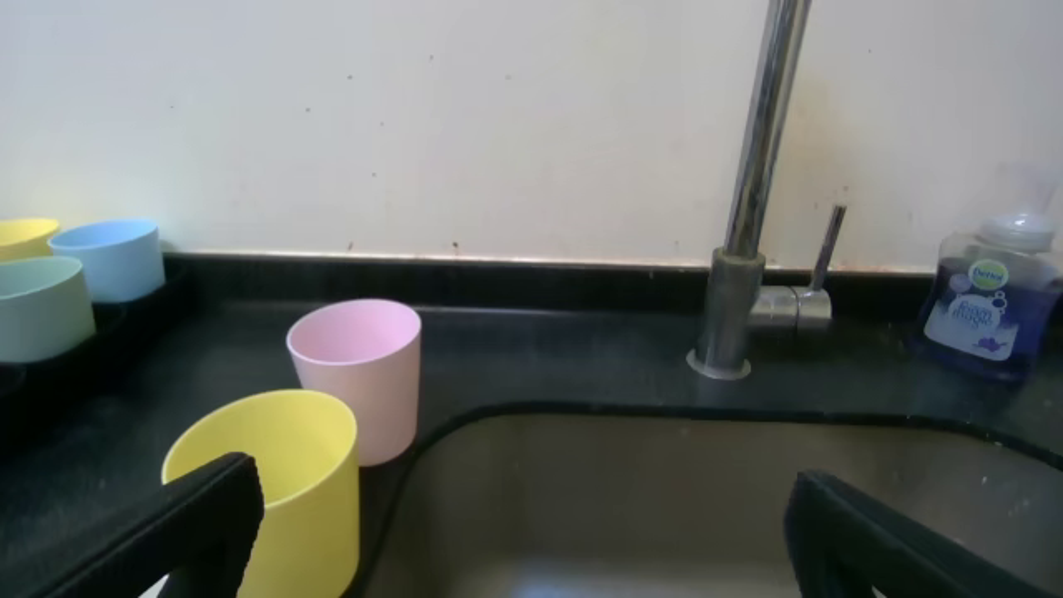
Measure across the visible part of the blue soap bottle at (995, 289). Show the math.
Physical size ≈ 12.4 cm
Edge pixels: (971, 370), (1018, 213)
Apparent size = √((1018 - 971)² + (370 - 213)²) = 164 px
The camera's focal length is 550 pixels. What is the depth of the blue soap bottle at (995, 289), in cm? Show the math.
Depth = focal length · physical size / apparent size = 550 · 12.4 / 164 = 41.6 cm
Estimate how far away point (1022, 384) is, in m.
0.412
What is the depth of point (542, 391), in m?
0.397
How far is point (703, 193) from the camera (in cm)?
46.4
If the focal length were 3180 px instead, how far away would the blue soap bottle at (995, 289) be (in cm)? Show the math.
Depth = focal length · physical size / apparent size = 3180 · 12.4 / 164 = 240.4 cm
